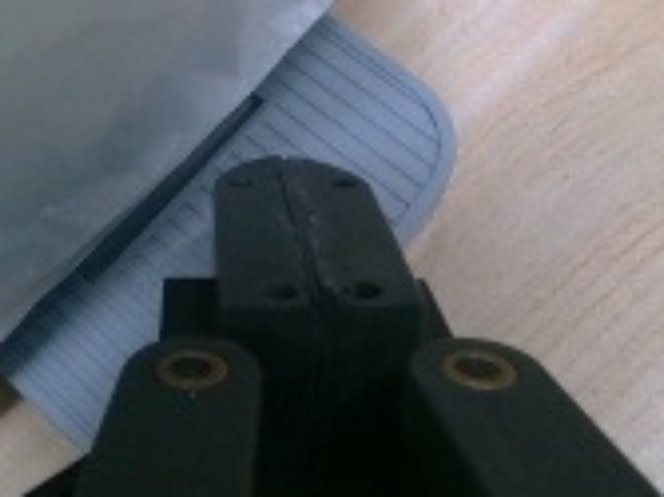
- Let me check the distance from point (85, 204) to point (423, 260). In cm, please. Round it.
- Around 5 centimetres, point to point.
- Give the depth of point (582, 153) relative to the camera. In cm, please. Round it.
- Looks like 13 centimetres.
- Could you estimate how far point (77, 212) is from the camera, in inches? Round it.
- Roughly 4 inches.
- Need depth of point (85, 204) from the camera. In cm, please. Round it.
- 9 centimetres.
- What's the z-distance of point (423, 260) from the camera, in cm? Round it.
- 12 centimetres from the camera.
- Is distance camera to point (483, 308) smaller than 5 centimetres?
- no
